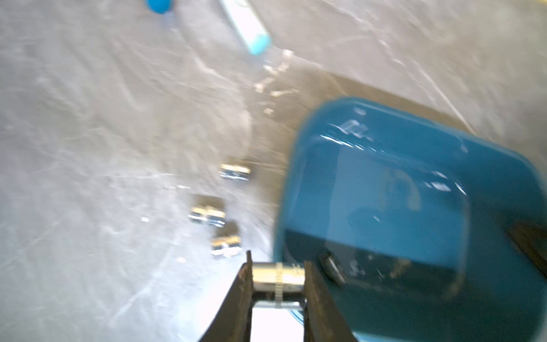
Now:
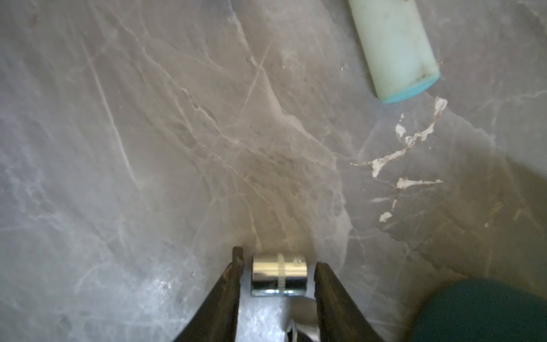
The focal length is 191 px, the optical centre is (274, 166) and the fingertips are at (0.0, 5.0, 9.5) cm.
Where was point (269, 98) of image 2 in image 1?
[197, 61]
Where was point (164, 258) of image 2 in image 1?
[155, 143]
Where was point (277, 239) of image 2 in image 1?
[212, 128]
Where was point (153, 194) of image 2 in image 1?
[145, 113]
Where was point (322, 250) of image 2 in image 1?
[237, 131]
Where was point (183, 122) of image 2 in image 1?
[156, 78]
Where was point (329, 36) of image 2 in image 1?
[224, 30]
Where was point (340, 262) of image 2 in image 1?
[247, 136]
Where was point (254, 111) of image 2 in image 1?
[190, 69]
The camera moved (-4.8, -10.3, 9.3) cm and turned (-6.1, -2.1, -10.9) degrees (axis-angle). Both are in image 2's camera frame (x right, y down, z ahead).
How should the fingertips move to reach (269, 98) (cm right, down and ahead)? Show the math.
Same point in image 1: (197, 61)
Lens distortion: small, but non-square pixels can throw off triangulation
Depth by eye ~ 9.8 cm
Right of the camera ~ -0.2 cm
Down from the camera ~ -3.2 cm
Offset = (right, down, depth) - fingertips = (-0.2, -3.2, 9.8) - (0.0, 5.0, 9.5) = (-0.2, -8.2, 0.3) cm
Between the fingers? no
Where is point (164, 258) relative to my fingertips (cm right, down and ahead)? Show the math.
Same point in image 1: (155, 143)
Lens distortion: small
Without the rotation = (155, 143) rotated by (6.1, 2.1, 10.9) degrees = (170, 101)
Shift in y = 101 - 258 = -157 px
Pixels from centre = 101 - 166 = -65 px
Depth = (focal length * move down - pixels from centre * move ahead) / shift = (191 * (-10.3) - (-65) * 9.3) / (-157) = (-1967.3 - (-604.5)) / (-157) = -1362.8 / (-157) = 8.7 cm
Right of the camera ~ -5.0 cm
Down from the camera ~ 4.0 cm
Offset = (right, down, depth) - fingertips = (-5.0, 4.0, 8.7) - (0.0, 5.0, 9.5) = (-5.0, -1.0, -0.8) cm
Between the fingers? no
